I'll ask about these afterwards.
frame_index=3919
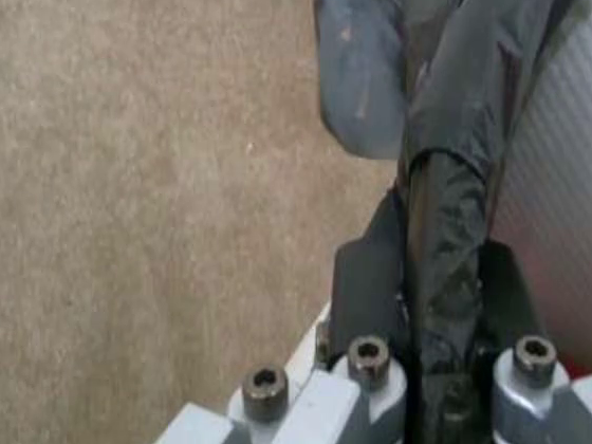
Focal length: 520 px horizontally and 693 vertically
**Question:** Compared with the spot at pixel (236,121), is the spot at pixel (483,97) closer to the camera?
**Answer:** yes

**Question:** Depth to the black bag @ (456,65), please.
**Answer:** 10.3 centimeters

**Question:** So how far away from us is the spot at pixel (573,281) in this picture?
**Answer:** 14.7 centimeters

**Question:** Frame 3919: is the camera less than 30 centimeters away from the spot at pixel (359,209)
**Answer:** no

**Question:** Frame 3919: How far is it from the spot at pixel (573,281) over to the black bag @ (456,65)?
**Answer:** 7.8 centimeters

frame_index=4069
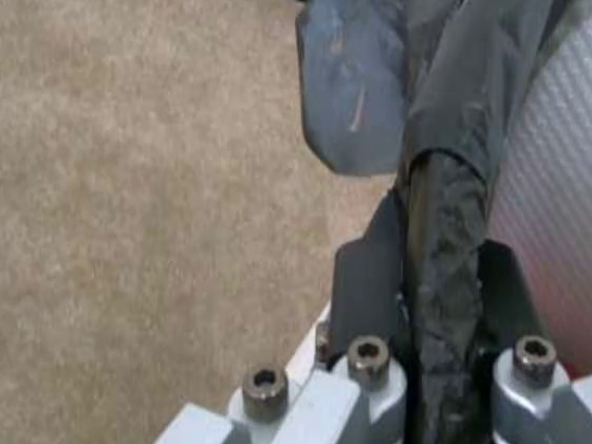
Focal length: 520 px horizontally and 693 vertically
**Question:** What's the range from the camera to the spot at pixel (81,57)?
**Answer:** 65.6 centimeters

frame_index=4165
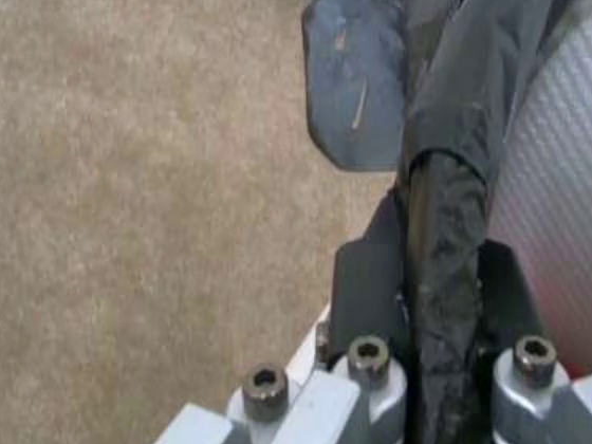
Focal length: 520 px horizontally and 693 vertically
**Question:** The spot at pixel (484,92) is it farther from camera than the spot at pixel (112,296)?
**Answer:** no

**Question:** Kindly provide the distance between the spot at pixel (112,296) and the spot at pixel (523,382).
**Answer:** 50.8 centimeters

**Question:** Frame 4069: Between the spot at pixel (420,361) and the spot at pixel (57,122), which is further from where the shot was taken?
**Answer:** the spot at pixel (57,122)

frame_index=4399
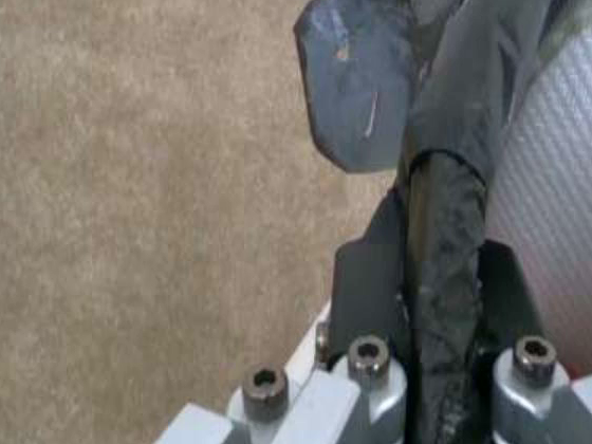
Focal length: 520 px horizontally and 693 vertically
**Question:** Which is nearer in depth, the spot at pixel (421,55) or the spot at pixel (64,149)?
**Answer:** the spot at pixel (421,55)

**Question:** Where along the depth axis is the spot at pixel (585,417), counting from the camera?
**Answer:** 7.1 centimeters

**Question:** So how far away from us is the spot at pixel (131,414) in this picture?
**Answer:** 49.7 centimeters

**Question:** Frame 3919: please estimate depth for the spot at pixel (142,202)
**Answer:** 57.2 centimeters

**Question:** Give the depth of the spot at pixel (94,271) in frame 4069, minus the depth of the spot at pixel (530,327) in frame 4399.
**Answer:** 45.9 centimeters

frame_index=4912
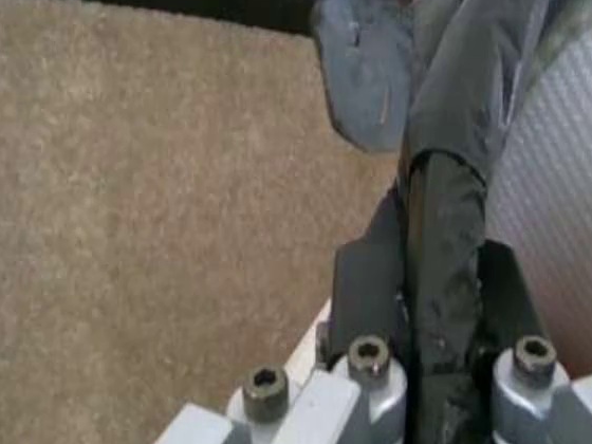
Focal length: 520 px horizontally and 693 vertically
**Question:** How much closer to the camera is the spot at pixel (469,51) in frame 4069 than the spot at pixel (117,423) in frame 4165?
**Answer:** 39.0 centimeters

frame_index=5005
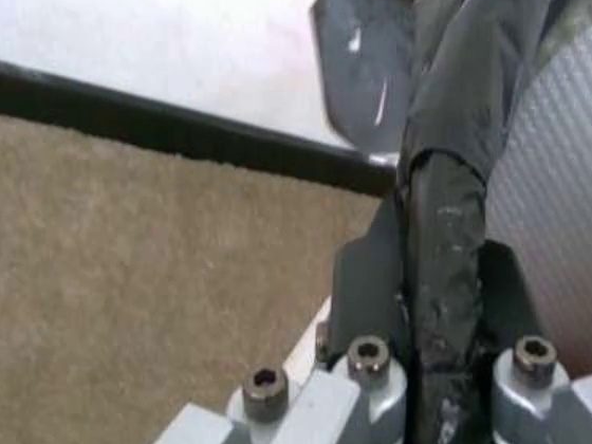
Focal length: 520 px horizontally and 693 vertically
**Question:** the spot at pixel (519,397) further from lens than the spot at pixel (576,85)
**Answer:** no

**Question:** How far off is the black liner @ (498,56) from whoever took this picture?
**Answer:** 11.1 centimeters

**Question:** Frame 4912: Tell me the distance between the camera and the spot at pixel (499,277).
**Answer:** 10.2 centimeters

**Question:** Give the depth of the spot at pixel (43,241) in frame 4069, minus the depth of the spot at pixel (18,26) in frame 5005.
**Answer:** 7.6 centimeters

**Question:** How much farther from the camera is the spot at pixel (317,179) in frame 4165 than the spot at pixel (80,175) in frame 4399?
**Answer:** 12.0 centimeters

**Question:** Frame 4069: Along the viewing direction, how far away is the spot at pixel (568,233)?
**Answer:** 14.5 centimeters

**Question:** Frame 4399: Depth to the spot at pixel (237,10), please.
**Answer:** 71.7 centimeters

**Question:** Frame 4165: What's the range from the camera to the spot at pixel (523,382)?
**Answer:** 8.3 centimeters

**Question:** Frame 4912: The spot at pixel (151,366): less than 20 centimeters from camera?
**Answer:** no

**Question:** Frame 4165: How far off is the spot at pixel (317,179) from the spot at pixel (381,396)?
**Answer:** 60.4 centimeters

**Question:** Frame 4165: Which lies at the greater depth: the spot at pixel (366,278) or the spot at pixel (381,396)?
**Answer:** the spot at pixel (366,278)

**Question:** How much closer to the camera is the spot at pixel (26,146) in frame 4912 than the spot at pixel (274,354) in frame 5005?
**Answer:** 8.4 centimeters

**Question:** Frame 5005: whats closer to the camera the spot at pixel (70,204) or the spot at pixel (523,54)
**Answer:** the spot at pixel (523,54)

